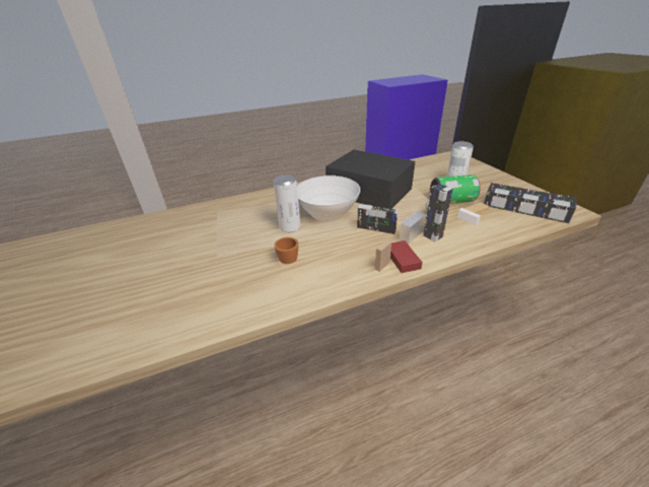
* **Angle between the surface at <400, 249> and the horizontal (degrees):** 0°
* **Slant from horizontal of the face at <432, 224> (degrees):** 89°
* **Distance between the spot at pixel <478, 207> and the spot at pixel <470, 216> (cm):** 6.8cm
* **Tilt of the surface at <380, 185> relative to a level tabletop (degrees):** 89°
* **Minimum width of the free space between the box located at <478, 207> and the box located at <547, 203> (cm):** 1.0cm
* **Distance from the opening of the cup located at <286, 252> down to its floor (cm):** 3.2cm
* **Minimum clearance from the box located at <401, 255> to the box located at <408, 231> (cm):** 1.6cm
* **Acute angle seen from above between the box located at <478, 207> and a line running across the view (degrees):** 28°
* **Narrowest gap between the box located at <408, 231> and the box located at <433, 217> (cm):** 1.0cm
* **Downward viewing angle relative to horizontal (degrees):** 35°
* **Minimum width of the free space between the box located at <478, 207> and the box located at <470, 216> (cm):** 1.8cm
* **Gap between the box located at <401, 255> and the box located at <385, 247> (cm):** 0.8cm
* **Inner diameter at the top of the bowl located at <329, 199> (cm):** 16.5cm
